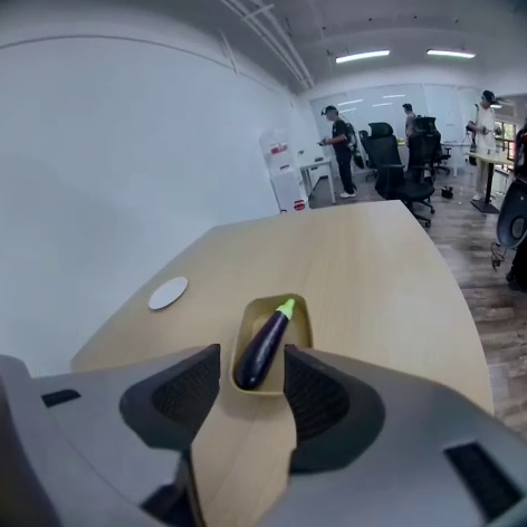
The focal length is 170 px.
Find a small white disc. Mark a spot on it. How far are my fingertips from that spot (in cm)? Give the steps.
Where the fingertips would meet: at (245, 339), depth ~ 10.7 cm
Small white disc: at (171, 290), depth ~ 51.9 cm
Ahead = object depth - fingertip depth = 51.9 - 10.7 = 41.2 cm
Right of the fingertips ~ -27.1 cm
Down from the fingertips ~ 4.7 cm
Distance = sqrt(ahead**2 + right**2 + down**2) = sqrt(41.2**2 + (-27.1)**2 + 4.7**2) = 49.5 cm
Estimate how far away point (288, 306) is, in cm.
27.9
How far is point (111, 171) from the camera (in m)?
0.524
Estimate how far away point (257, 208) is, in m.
1.486
